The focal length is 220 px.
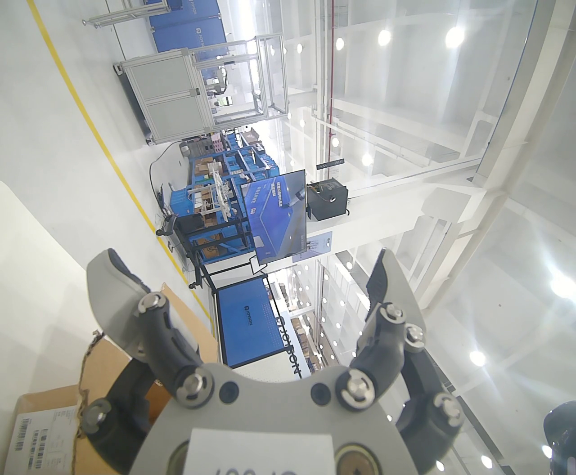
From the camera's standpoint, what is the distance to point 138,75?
7.428 ft

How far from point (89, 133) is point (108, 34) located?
1.734 m

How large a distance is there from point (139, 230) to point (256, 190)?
1.182 metres

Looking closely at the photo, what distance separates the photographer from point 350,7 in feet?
15.572

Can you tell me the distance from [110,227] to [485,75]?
18.461 feet

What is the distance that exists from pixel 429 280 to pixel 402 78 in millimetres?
4428

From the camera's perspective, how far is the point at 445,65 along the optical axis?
11.907 feet

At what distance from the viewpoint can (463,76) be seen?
11.481 ft

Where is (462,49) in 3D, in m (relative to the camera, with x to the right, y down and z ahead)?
(3.248, -3.322, 3.320)

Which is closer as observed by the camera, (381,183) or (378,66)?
(381,183)

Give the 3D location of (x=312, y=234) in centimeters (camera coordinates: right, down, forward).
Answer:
(55.0, -9.8, 317.5)

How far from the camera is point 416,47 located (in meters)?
3.915

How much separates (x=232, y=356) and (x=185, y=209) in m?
2.021

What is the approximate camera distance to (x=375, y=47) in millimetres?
4623

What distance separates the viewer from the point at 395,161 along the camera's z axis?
5335 mm

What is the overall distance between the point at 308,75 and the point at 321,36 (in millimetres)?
1156

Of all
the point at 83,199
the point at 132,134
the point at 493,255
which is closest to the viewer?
the point at 83,199

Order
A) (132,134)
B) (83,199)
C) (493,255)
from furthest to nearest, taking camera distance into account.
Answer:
(493,255) > (132,134) > (83,199)

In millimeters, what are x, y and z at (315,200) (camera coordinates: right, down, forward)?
(592, -597, 3217)

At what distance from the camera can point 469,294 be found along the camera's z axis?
435.5cm

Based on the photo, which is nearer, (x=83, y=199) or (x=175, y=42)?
(x=83, y=199)

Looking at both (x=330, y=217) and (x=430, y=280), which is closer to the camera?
(x=330, y=217)

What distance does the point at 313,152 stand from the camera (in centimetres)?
689.1
